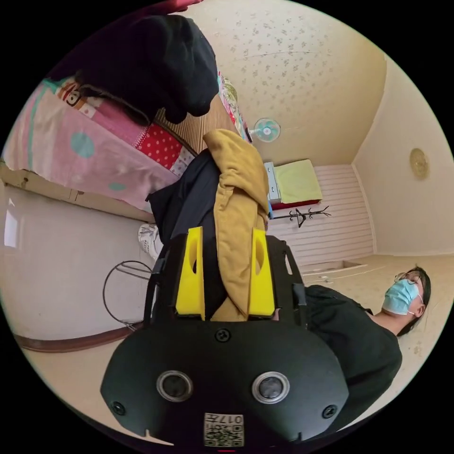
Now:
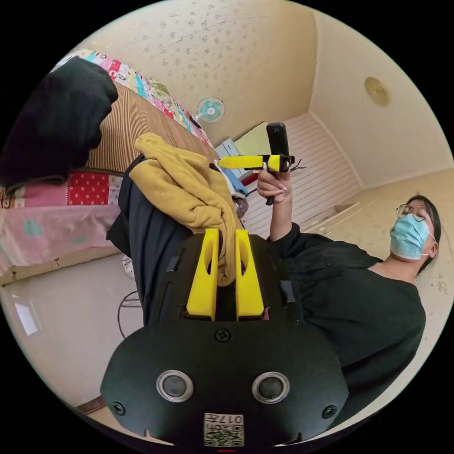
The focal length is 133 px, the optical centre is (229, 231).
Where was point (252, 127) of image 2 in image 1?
[295, 160]
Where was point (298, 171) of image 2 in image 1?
[322, 216]
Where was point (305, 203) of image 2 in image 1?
[317, 248]
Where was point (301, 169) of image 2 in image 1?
[326, 215]
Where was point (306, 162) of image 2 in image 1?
[332, 210]
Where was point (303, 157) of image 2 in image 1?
[331, 205]
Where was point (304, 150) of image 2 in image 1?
[335, 198]
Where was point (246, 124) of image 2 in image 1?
[291, 155]
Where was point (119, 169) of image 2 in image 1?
[192, 146]
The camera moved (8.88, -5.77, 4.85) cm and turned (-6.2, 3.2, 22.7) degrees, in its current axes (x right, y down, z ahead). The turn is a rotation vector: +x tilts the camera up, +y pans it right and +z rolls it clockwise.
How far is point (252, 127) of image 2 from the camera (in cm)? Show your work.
Same point in image 1: (295, 160)
Lens distortion: too large to triangulate
Estimated depth ≈ 280.0 cm
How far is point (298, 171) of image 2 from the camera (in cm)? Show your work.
Same point in image 1: (322, 216)
Lens distortion: too large to triangulate
Estimated depth ≈ 302.2 cm
